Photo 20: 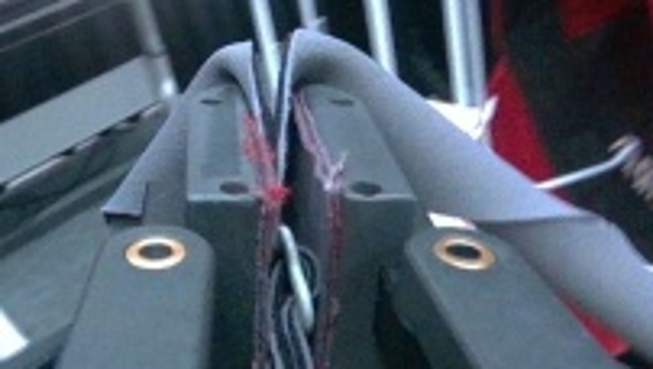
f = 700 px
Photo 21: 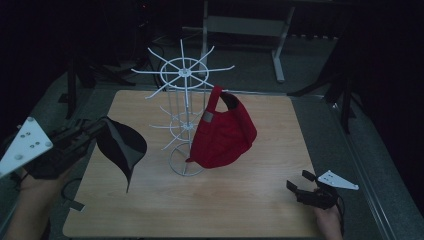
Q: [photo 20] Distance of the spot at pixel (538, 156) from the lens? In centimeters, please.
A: 38 cm
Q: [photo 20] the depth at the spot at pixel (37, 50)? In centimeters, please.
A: 211 cm
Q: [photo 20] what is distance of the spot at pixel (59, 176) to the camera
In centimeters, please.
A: 228 cm
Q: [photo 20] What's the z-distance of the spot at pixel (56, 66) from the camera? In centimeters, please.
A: 218 cm
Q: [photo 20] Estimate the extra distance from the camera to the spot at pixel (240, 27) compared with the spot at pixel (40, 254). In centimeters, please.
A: 87 cm
